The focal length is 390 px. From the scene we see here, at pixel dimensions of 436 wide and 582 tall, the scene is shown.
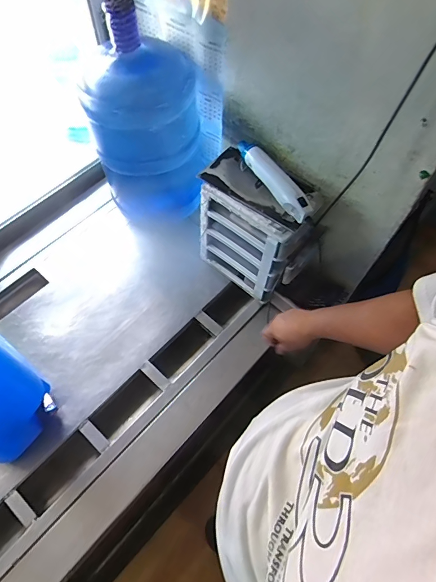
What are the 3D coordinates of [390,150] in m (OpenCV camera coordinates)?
(0.288, -0.235, 0.645)

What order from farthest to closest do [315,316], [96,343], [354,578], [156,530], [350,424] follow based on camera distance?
[156,530], [96,343], [315,316], [350,424], [354,578]

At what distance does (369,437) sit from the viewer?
0.948 ft

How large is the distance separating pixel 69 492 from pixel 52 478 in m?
0.449

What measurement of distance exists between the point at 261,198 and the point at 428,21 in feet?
1.236

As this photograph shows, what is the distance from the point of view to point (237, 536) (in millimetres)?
413

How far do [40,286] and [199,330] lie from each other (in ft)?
1.407

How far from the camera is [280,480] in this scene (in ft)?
1.256

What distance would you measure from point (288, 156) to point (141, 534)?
1.305 metres

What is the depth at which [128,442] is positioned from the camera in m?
0.830

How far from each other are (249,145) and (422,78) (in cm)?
37.1

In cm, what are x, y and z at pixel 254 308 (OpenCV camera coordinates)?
(9.4, 4.4, 98.3)

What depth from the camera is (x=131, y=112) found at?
2.813 ft

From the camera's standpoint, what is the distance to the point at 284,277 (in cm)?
83.1

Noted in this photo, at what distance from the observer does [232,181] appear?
2.699 feet

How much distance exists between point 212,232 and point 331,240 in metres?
0.276

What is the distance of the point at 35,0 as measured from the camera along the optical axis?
0.979 m

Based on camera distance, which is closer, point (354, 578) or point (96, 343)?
point (354, 578)

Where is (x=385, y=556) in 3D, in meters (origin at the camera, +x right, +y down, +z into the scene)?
(0.100, 0.159, 0.232)

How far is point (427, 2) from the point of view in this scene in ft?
1.713

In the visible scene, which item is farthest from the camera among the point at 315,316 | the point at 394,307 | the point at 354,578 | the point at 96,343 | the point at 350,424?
the point at 96,343

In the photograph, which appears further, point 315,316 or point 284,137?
point 284,137

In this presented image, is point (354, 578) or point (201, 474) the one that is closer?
point (354, 578)
